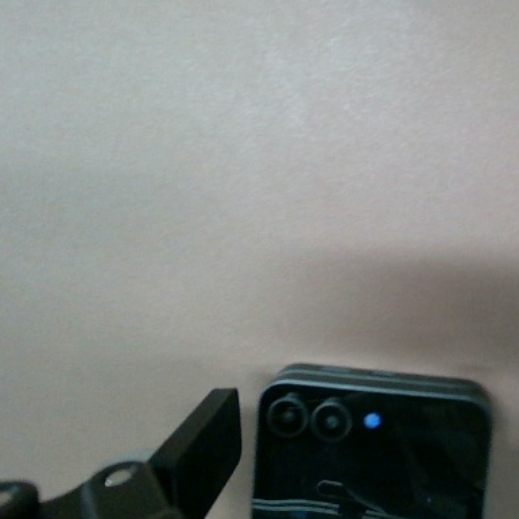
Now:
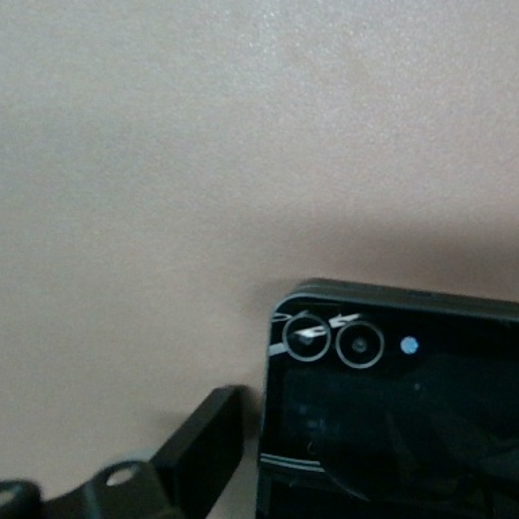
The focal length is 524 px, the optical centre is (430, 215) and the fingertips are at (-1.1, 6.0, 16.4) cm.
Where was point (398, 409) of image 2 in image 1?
[368, 467]
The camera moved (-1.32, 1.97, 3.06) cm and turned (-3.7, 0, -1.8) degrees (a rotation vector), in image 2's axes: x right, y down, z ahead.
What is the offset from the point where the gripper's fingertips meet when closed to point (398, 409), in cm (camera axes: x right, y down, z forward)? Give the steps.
Match in image 1: (368, 467)
Lens distortion: small
Corrected for the turn = (368, 467) rotated by (3.7, 0, 1.8) degrees = (363, 425)
Shift in x = 363 - 398 = -35 px
Pixels from centre = 363 - 430 = -67 px
Depth = (focal length × move right - pixels from centre × move ahead) / shift = (524 × (-1.32) - (-67) × 3.06) / (-35) = (-691.68 - (-205.02)) / (-35) = -486.66 / (-35) = 13.9 cm
Right of the camera = (x - centre x) × depth / focal length = (398 - 430) × 13.9 / 524 = -0.8 cm
Down from the camera = (y - centre y) × depth / focal length = (409 - 215) × 13.9 / 524 = 5.1 cm
Offset = (right, down, depth) - fingertips = (-0.8, 5.1, 13.9) - (-1.1, 6.0, 16.4) = (0.3, -0.9, -2.5) cm
Between the fingers? maybe
